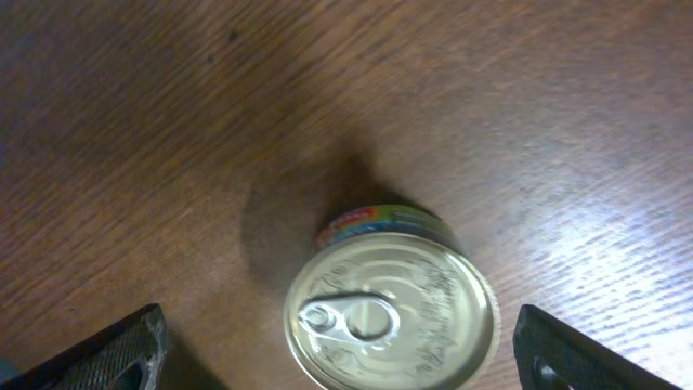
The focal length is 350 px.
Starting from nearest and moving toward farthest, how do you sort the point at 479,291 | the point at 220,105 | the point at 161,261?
1. the point at 479,291
2. the point at 220,105
3. the point at 161,261

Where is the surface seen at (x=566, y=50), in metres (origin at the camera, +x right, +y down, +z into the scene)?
(0.081, -0.052, 0.126)

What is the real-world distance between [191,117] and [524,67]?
0.432ft

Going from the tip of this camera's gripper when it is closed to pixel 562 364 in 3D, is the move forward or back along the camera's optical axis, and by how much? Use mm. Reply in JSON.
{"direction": "back", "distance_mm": 20}

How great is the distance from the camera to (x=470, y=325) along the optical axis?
12.8 cm

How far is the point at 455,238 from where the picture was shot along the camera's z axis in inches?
5.79

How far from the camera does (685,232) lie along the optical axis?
0.465 feet

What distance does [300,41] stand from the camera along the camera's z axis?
133 mm

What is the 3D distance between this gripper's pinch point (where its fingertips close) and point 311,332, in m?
0.042

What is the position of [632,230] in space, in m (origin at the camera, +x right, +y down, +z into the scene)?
(0.119, 0.015, 0.143)

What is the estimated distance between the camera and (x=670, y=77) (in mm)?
126

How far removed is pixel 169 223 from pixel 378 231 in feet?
0.328

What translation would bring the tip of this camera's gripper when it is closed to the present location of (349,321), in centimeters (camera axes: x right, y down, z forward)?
(0.2, 1.3, 3.6)

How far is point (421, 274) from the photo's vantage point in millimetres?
123

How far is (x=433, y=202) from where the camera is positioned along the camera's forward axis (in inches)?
5.78

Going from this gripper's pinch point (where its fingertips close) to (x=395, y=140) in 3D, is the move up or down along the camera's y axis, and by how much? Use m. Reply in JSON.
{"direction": "up", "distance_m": 0.056}

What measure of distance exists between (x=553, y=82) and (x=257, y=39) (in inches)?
4.44

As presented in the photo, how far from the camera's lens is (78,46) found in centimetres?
14.0

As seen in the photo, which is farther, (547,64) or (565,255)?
(565,255)

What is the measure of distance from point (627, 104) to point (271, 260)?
15.6cm

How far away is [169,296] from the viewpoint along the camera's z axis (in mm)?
172

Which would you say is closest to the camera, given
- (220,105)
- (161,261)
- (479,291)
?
(479,291)

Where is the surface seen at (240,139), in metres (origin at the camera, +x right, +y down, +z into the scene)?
(-0.043, -0.023, 0.146)

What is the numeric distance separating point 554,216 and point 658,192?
0.039m

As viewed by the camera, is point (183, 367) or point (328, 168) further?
point (183, 367)

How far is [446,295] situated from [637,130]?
96mm

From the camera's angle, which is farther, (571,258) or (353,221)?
(571,258)
